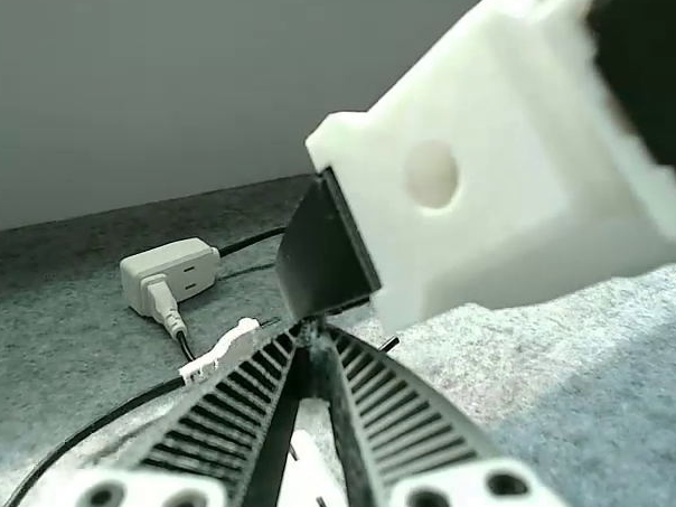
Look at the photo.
The camera's distance to the outlet block at (169, 274) comes out to 271 millimetres.
Of the surface at (415, 450) and the surface at (13, 494), the one nearer the lens is the surface at (415, 450).
The distance between the lens and the surface at (35, 473) is 183 millimetres.
